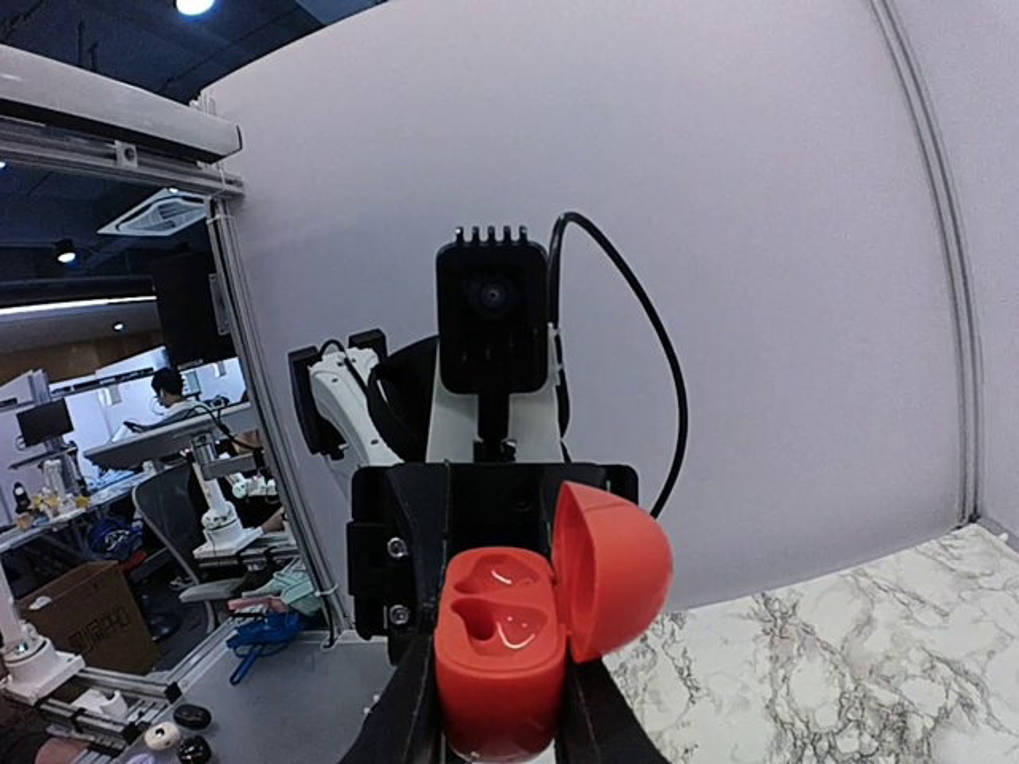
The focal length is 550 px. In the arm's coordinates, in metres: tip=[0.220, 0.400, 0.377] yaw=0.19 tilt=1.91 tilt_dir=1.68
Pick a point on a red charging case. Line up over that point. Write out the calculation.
Red charging case: pixel (515, 608)
Spot straight below the gripper: (502, 656)
Gap right in the image ≈ 0.005 m
Gap up in the image ≈ -0.010 m (as if seen from straight overhead; perspective puts the point's pixel above the landing spot)
Image right, in the arm's axes = (cos(yaw), sin(yaw)) = (cos(0.19), sin(0.19)) = (0.982, 0.189)
Image up, in the arm's axes = (-sin(yaw), cos(yaw)) = (-0.189, 0.982)
Move = gap right · image right + gap up · image up = 0.005 · (0.982, 0.189) + (-0.010) · (-0.189, 0.982) = (0.007, -0.009) m
Goal = tip + move = (0.220, 0.400) + (0.007, -0.009) = (0.227, 0.391) m
Distance to move = √(0.007² + (-0.009)²) = 0.011 m
Already lined up (within 0.02 m)? 0.011 < 0.02, so yes
